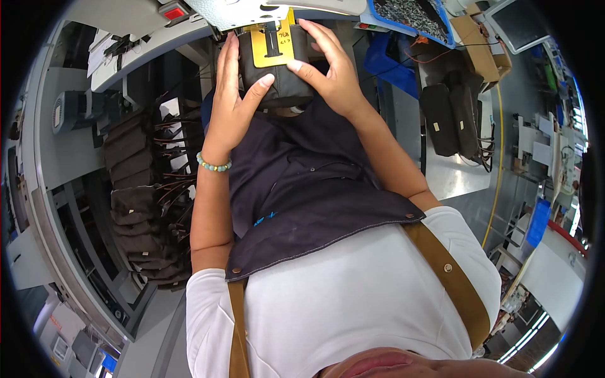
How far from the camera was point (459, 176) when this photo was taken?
59.1 centimetres

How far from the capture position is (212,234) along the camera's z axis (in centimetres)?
30.3

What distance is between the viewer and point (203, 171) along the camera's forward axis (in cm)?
25.4

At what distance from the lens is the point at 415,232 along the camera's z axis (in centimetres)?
19.8

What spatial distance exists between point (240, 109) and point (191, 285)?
10.41 inches

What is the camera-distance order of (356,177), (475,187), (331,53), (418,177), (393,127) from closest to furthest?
(331,53) → (418,177) → (356,177) → (475,187) → (393,127)

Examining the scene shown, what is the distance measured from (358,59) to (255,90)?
96.4cm

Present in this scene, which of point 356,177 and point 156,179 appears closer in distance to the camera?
point 356,177

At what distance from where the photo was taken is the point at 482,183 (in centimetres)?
63.8

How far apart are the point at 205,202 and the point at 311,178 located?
21.7 cm

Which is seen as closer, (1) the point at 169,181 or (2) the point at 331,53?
(2) the point at 331,53

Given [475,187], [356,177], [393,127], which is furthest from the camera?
[393,127]

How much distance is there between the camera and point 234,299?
0.600ft

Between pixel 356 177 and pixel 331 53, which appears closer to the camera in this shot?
pixel 331 53

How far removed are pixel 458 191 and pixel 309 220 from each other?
77.1cm

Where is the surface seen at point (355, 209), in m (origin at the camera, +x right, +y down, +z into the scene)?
(0.069, 0.016, 0.233)

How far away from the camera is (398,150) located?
11.43 inches

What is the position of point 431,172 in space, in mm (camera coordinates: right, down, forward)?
(464, -87, 565)

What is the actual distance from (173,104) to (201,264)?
552 millimetres

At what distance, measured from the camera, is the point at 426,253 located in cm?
17.7

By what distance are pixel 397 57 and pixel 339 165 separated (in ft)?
2.472

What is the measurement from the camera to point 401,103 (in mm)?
1084

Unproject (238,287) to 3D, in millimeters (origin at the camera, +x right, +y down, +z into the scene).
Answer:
(-69, 104, 196)
